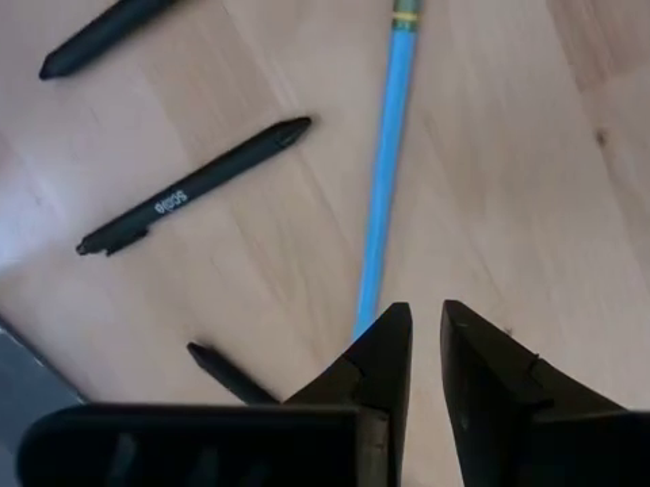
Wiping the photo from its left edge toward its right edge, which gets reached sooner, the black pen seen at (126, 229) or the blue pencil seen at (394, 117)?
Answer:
the black pen
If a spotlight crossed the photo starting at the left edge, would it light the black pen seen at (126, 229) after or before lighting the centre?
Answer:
before
